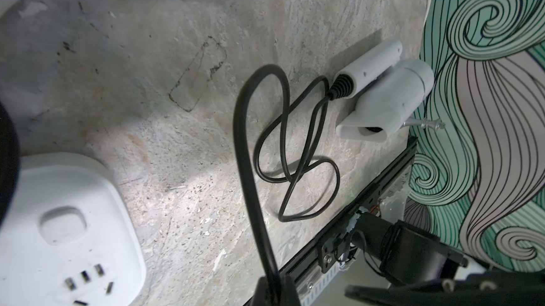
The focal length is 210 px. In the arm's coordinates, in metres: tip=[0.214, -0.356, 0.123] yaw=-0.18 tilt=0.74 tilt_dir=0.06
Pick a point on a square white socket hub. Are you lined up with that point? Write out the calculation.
Square white socket hub: at (61, 270)
Where the gripper would land if lowered straight down: (185, 196)
Gap right in the picture ≈ -0.074 m
Gap up in the picture ≈ -0.005 m
Picture right, in the arm's axes = (cos(yaw), sin(yaw)) = (cos(-0.18), sin(-0.18)) = (0.984, -0.179)
Picture up, in the arm's axes = (-sin(yaw), cos(yaw)) = (0.179, 0.984)
Move = gap right · picture right + gap up · picture up = -0.074 · (0.984, -0.179) + (-0.005) · (0.179, 0.984) = (-0.074, 0.008) m
Target = tip + move = (0.214, -0.356) + (-0.074, 0.008) = (0.140, -0.348) m
Length of the move = √((-0.074)² + 0.008²) = 0.074 m
Lined up (within 0.02 m)? 0.074 ≥ 0.02, so no
